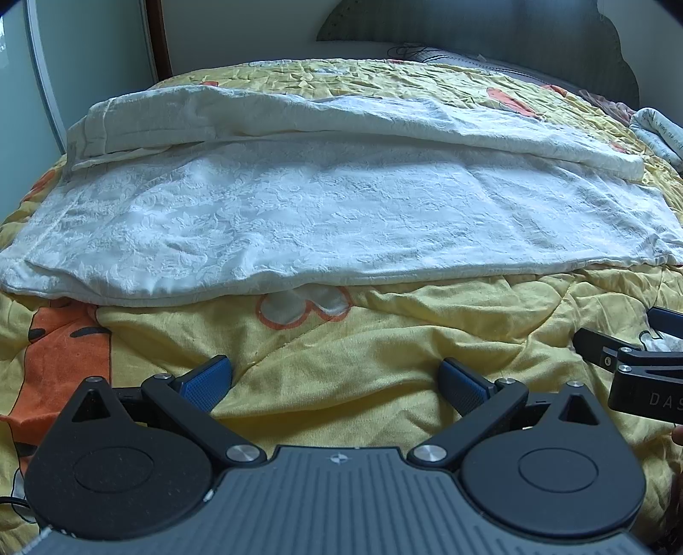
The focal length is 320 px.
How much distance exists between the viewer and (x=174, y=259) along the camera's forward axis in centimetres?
17.3

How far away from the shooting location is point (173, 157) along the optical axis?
0.856 feet

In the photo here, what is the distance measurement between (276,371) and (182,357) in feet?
0.162

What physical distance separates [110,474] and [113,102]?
0.386 m

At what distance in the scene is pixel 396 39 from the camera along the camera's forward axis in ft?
3.555

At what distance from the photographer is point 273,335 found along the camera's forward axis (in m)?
0.153

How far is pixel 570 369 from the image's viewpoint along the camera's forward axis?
13.2 cm

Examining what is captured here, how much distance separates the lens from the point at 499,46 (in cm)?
105.0

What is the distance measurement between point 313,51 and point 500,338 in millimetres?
1474

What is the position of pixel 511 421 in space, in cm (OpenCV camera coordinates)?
(5.2, 4.0, 8.0)

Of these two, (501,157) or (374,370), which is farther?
(501,157)

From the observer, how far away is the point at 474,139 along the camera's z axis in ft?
0.890

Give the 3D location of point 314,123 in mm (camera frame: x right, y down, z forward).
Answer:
(-21, -152, 267)

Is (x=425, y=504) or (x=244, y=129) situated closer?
(x=425, y=504)

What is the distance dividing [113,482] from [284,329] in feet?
0.379

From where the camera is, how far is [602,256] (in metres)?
0.187

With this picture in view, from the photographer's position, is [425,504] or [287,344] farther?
[287,344]
